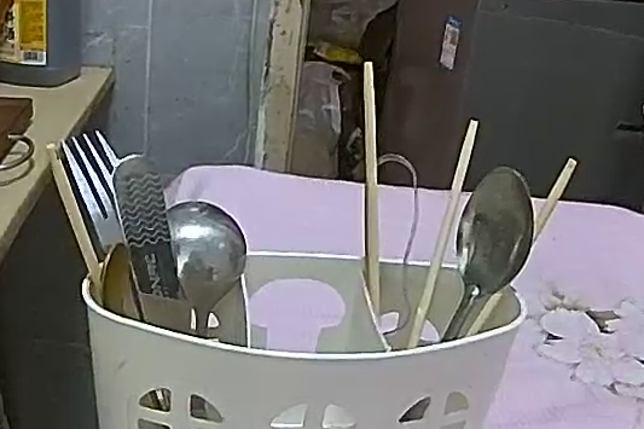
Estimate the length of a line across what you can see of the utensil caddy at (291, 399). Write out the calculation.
Actual size ≈ 17.3 cm
Opposite edges: (97, 402), (493, 397)
Size in the image = √((493 − 97)² + (402 − 397)²) = 396 px
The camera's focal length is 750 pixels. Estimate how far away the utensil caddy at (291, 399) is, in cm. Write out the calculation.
Distance from the camera = focal length × actual size / size in the image = 750 × 17.3 / 396 = 32.8 cm
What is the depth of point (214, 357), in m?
0.28
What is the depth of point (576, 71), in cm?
135.8
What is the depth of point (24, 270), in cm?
109.5
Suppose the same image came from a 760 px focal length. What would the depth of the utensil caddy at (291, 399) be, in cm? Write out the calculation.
Distance from the camera = focal length × actual size / size in the image = 760 × 17.3 / 396 = 33.2 cm
